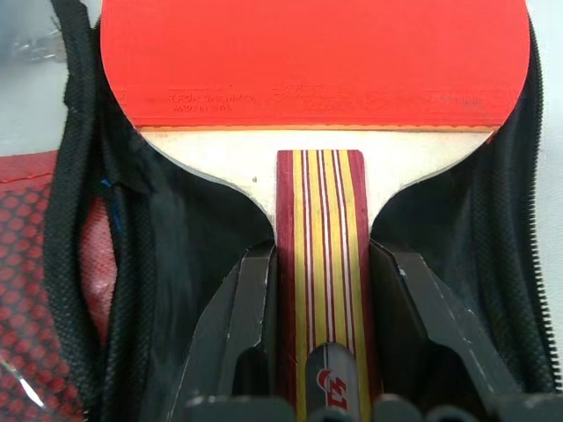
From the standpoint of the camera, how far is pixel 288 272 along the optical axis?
0.276ft

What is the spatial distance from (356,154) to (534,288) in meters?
0.077

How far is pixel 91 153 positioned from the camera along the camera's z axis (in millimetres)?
123

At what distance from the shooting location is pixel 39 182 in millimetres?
120

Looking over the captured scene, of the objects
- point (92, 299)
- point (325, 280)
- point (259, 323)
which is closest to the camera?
point (259, 323)

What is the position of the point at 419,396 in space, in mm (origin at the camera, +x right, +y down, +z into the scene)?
(27, 35, 65)

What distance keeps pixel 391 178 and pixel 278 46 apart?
56 mm

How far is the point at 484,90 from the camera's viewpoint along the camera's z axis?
0.370 ft

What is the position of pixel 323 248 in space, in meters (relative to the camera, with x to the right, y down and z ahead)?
(0.011, 0.009, 0.084)

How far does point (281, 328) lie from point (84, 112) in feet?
0.347

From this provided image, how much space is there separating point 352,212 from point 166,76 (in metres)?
0.072

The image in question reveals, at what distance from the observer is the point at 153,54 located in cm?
11.0

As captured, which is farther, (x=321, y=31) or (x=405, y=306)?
(x=321, y=31)

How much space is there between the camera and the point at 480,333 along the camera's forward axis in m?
0.060

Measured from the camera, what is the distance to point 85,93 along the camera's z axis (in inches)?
5.03

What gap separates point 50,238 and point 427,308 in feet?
0.364

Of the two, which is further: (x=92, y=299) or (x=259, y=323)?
(x=92, y=299)

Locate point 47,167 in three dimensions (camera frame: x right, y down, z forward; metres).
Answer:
(-0.081, -0.015, 0.123)

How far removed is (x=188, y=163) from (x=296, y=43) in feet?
0.172

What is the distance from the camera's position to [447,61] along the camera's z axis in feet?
0.373

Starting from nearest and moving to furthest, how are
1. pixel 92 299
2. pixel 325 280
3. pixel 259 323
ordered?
1. pixel 259 323
2. pixel 325 280
3. pixel 92 299

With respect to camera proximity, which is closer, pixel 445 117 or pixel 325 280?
pixel 325 280

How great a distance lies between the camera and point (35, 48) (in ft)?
0.480
